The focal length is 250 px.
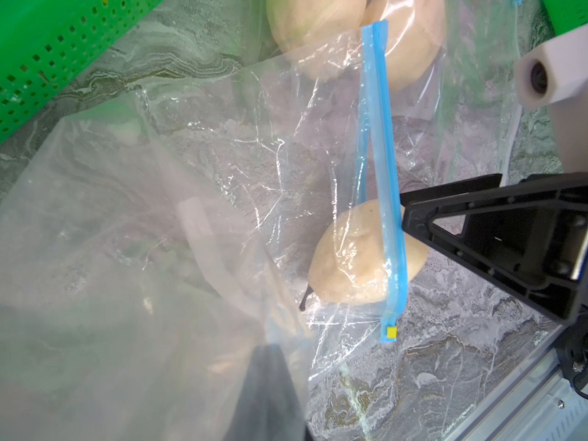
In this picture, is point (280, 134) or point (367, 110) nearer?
point (367, 110)

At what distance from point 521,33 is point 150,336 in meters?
0.526

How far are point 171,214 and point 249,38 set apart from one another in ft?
0.500

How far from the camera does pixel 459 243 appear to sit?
147mm

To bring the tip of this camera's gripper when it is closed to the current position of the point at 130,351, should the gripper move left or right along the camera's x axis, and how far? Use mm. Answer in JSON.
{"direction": "left", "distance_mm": 111}

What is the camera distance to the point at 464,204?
14.5 cm

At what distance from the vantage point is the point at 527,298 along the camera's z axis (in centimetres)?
13.6

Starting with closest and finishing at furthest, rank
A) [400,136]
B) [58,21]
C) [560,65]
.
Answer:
[58,21] < [560,65] < [400,136]

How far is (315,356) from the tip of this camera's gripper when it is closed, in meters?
0.154

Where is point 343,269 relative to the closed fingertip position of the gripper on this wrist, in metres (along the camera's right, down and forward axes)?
(0.043, -0.018, 0.080)

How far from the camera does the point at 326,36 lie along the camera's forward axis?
0.170 meters

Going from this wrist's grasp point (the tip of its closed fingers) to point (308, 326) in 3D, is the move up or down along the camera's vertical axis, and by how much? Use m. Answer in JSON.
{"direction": "down", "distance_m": 0.040}

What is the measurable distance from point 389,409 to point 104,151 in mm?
339

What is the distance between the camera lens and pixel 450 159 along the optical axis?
296 millimetres

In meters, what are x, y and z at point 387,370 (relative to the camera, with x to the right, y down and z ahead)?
(0.092, 0.142, 0.264)

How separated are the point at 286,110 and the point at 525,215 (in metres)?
0.174

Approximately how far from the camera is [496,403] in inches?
12.90

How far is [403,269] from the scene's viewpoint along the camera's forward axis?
169mm

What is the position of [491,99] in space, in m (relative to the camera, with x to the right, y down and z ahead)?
(0.234, -0.137, 0.322)

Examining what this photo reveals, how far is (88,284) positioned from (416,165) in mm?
312

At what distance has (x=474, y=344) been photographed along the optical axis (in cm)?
31.3

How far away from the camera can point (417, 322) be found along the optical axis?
0.918 feet

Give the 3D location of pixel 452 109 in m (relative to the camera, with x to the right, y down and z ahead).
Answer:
(0.175, -0.117, 0.297)

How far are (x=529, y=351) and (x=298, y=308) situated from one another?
0.331 m

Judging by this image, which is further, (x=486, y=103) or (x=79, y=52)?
(x=486, y=103)

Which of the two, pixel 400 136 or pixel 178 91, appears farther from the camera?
pixel 400 136

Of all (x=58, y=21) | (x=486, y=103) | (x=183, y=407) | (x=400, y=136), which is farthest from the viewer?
(x=486, y=103)
